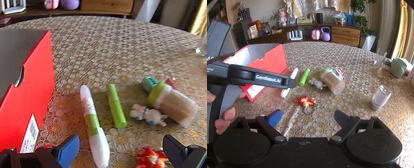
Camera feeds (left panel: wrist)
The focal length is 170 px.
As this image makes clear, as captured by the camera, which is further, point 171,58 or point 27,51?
point 171,58

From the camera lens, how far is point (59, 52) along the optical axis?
38.6 centimetres

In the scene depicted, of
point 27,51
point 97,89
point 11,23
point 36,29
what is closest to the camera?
point 36,29

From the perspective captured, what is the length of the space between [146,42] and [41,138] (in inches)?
14.80

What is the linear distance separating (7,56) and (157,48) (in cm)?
37.3

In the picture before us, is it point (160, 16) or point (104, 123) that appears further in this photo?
point (160, 16)

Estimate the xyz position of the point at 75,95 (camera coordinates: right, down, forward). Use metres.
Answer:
(-0.047, 0.020, 0.290)

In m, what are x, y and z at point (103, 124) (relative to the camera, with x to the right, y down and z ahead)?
(-0.001, 0.060, 0.251)

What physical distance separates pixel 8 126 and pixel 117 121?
0.501ft

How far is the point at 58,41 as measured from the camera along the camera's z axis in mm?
426

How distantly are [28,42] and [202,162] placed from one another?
0.848ft

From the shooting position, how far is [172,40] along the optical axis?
20.29 inches

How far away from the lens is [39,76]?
8.32 inches

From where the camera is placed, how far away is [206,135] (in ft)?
0.82

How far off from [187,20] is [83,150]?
5.875ft

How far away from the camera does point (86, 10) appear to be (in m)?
1.55

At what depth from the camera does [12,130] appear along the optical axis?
14.3cm

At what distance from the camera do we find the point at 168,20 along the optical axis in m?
1.73

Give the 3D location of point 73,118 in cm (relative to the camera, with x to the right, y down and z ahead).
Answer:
(-4.6, 5.1, 25.5)

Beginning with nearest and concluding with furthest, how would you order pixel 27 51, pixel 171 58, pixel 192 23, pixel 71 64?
pixel 27 51, pixel 71 64, pixel 171 58, pixel 192 23

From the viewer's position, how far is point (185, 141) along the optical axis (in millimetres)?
239

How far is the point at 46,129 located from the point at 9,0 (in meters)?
1.78

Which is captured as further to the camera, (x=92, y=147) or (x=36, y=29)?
(x=36, y=29)
